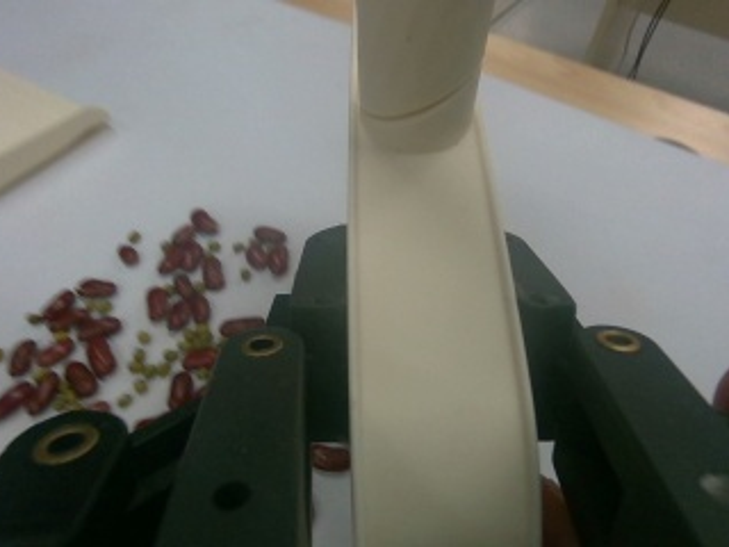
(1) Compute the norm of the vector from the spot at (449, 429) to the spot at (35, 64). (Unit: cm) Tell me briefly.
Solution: Just about 35.7 cm.
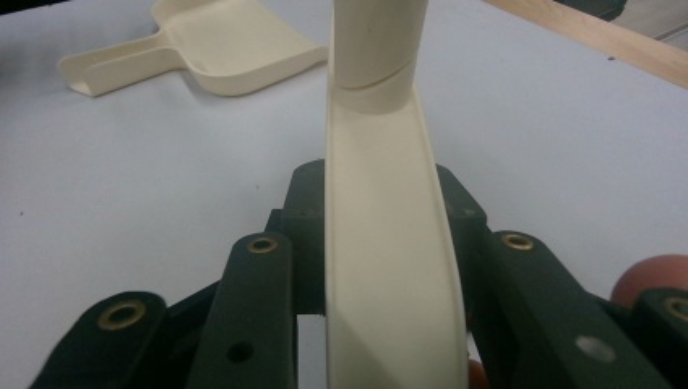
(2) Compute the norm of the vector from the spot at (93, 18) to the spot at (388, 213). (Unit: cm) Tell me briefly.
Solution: Just about 42.6 cm.
